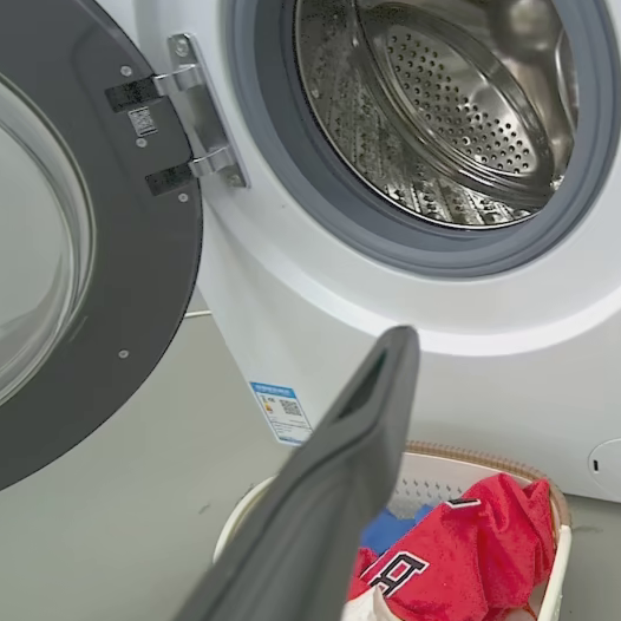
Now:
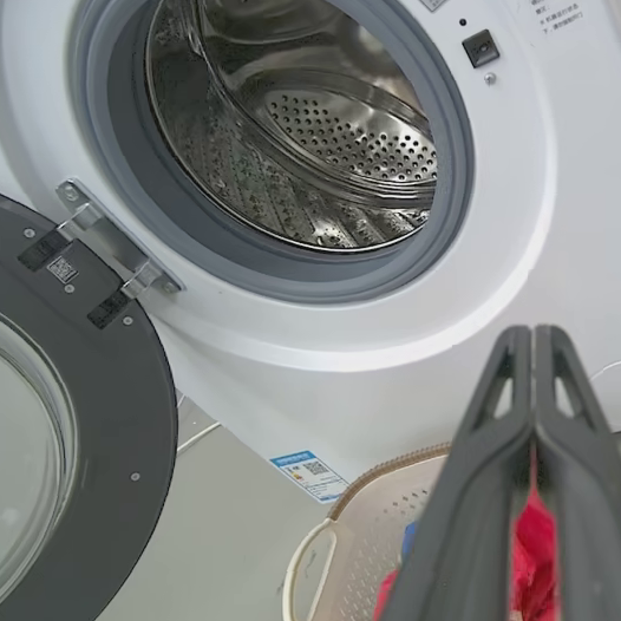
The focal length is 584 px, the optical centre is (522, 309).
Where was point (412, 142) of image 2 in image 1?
[510, 131]
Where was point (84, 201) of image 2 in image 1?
[191, 61]
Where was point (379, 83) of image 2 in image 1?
[507, 62]
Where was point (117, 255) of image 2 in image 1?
[198, 128]
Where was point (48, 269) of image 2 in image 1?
[129, 115]
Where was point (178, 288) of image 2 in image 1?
[243, 184]
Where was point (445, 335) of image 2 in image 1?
[486, 341]
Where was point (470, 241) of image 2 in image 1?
[556, 263]
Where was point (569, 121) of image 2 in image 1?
out of view
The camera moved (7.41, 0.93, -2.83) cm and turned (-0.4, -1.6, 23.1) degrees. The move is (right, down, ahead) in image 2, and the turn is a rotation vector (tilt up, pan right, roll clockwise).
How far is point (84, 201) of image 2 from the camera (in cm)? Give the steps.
Match in image 1: (191, 61)
Lens distortion: too large to triangulate
Estimated depth ≈ 54.7 cm
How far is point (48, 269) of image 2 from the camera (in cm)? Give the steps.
Match in image 1: (129, 115)
Lens distortion: too large to triangulate
Estimated depth ≈ 51.3 cm
